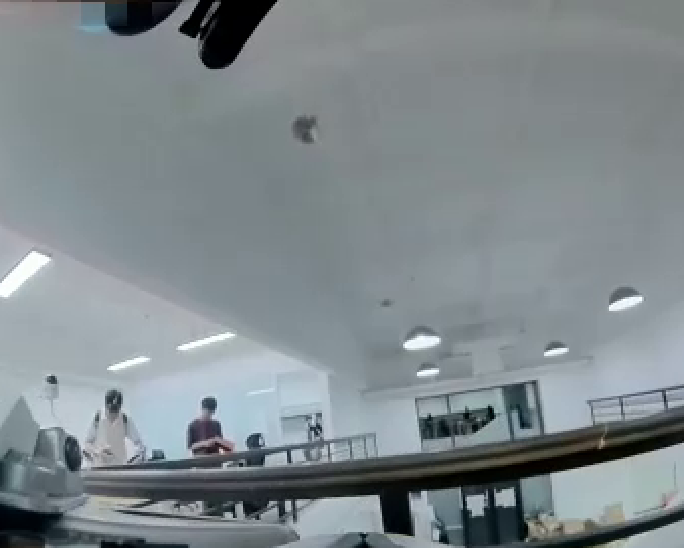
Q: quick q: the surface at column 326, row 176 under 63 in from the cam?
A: No.
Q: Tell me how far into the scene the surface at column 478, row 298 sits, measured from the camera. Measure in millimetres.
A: The surface at column 478, row 298 sits about 5210 mm away.
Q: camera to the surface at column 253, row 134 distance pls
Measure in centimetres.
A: About 254.7 cm.
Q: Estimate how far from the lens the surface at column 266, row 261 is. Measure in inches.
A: The camera is 126.8 in from the surface at column 266, row 261.
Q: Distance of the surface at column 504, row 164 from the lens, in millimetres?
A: Somewhere near 2934 mm.
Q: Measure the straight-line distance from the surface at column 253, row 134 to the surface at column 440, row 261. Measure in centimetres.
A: Straight line: 290.8 cm.
